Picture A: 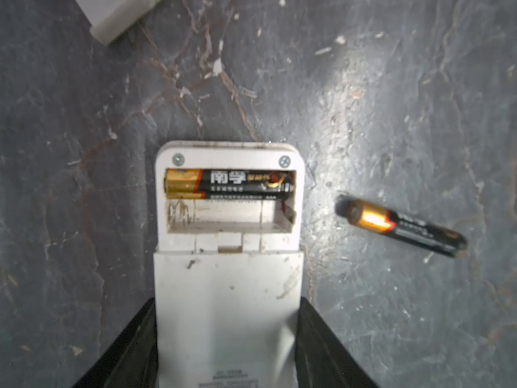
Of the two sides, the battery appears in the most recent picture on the right.
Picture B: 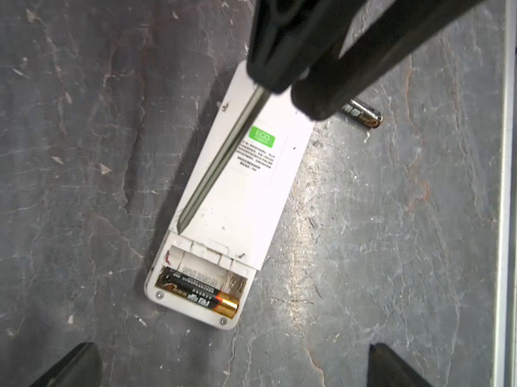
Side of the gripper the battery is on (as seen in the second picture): left
